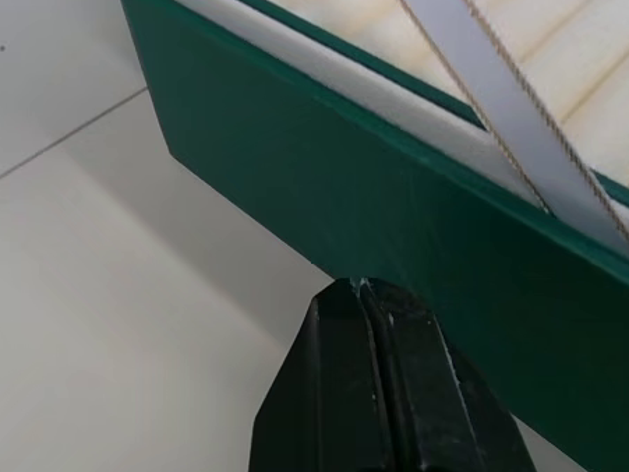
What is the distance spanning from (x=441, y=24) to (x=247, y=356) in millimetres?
86

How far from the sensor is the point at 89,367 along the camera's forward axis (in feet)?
0.419

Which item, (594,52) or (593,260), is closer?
(593,260)

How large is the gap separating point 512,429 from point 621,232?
0.031 metres

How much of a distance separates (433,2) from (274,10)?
0.041m

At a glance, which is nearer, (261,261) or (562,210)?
(562,210)

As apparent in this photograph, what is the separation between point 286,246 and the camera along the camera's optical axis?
0.479ft

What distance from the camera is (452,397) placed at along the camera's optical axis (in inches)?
2.52

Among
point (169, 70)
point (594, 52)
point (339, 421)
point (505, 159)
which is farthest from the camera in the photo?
point (169, 70)

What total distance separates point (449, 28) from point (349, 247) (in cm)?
5.8

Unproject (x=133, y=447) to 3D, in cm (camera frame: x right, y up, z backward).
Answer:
(-3.9, -4.5, -11.6)

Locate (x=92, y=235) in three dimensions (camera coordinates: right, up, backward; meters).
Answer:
(-0.062, 0.000, -0.152)

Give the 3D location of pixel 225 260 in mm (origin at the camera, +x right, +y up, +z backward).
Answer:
(-24, -6, -145)

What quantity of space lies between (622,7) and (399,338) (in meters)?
0.089

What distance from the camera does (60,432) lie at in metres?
0.119

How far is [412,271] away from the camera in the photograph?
109 mm

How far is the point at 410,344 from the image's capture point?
72 millimetres

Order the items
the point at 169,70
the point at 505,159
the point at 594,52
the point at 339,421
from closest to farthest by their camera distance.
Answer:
the point at 339,421
the point at 505,159
the point at 594,52
the point at 169,70

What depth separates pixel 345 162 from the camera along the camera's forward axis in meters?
0.104

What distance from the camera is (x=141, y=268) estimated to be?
0.474 feet

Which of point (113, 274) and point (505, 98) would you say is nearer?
point (505, 98)

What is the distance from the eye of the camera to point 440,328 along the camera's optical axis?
0.079 meters
